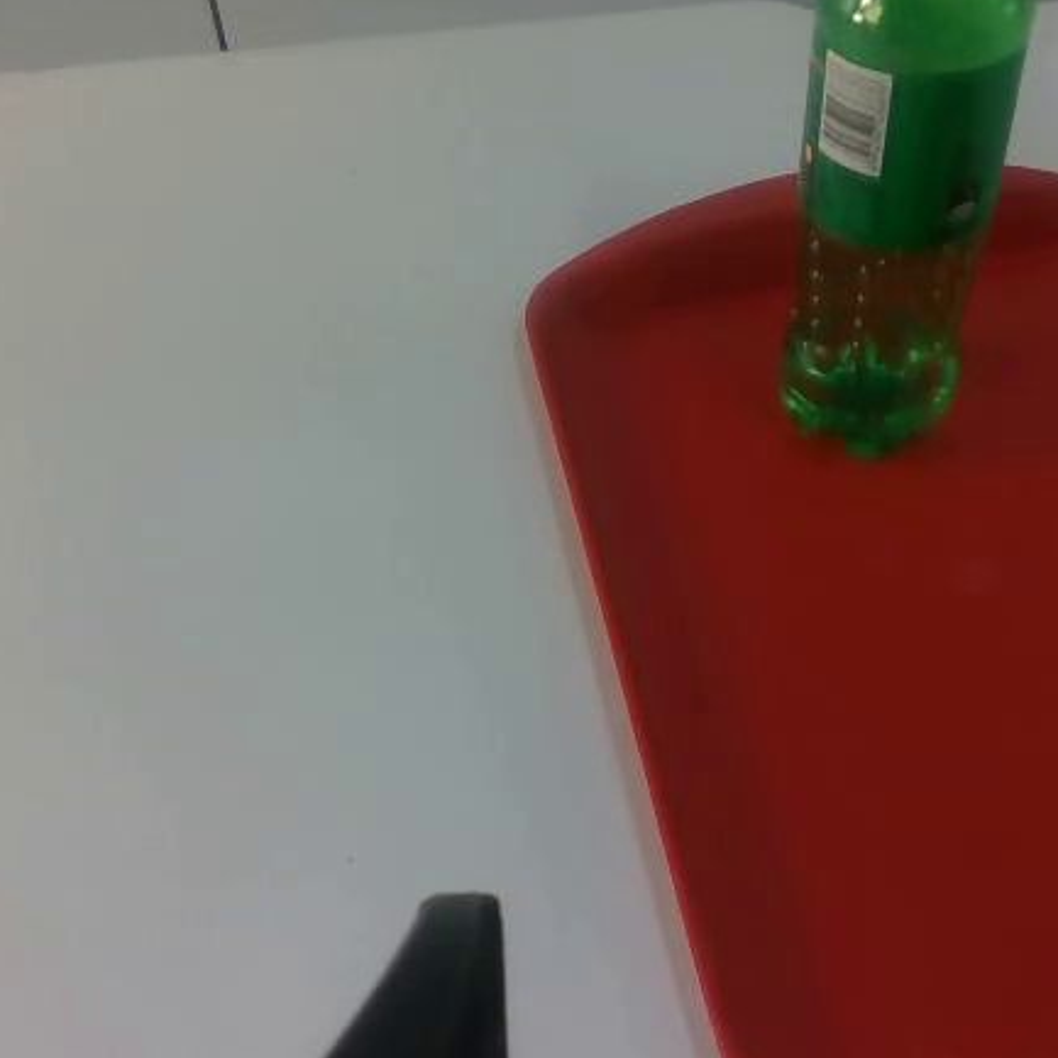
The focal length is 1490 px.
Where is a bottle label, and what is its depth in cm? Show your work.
Position in the image: (905, 147)
Edge pixels: (806, 139), (1005, 154)
Apparent span = sqrt((1005 - 806)**2 + (154 - 139)**2) = 200 px
True span ~ 5.9 cm
Depth = focal length * true span / apparent span = 1490 * 5.9 / 200 = 44.0 cm
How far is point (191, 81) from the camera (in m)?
0.714
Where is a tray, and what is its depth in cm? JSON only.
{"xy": [968, 692], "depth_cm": 47.1}
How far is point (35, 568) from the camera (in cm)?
52.0
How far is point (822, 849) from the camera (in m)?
0.438
